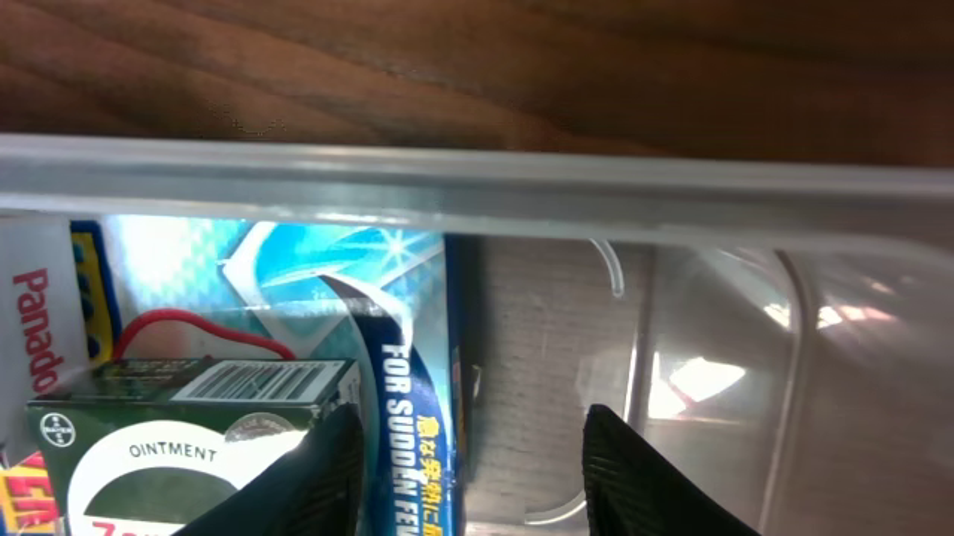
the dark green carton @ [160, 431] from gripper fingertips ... 0.068 metres
